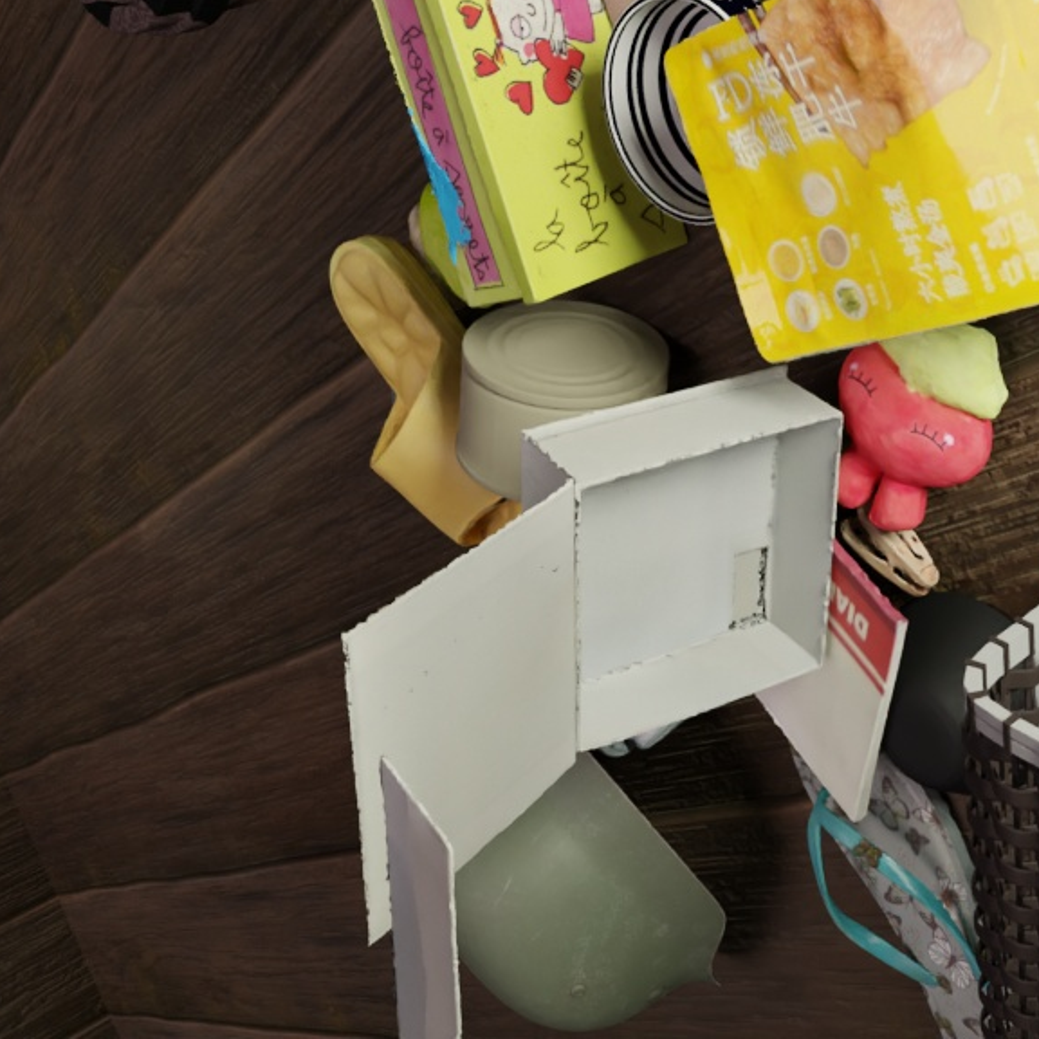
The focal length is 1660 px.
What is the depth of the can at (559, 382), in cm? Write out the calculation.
Opposite edges: (459, 388), (669, 388)
Actual size ≈ 12.6 cm
Size in the image = 669 − 459 = 210 px
Distance from the camera = focal length × actual size ÷ size in the image = 1660 × 12.6 ÷ 210 = 99.6 cm
